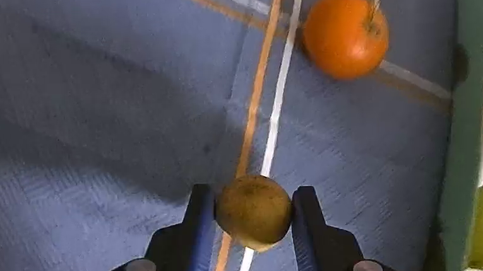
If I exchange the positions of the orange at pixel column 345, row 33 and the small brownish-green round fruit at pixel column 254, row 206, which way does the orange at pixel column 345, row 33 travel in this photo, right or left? left
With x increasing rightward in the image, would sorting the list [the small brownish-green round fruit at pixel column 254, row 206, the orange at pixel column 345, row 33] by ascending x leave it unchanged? yes
